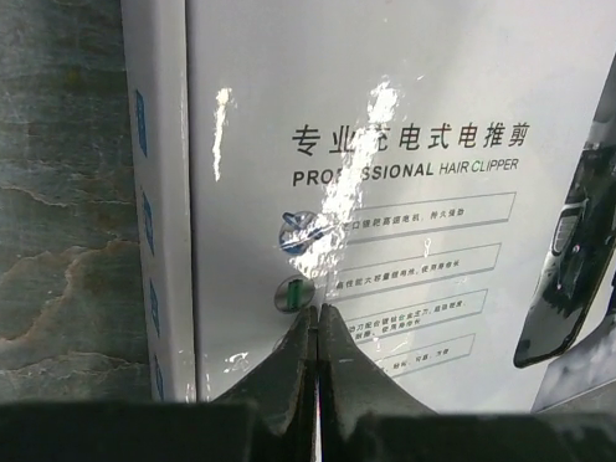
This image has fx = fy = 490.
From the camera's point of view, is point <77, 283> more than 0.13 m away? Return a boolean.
True
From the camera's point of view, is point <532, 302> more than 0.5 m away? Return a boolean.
False
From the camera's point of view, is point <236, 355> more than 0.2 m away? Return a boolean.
False
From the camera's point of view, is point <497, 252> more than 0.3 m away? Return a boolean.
False
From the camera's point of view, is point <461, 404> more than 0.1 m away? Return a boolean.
True
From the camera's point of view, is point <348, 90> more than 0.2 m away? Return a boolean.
False
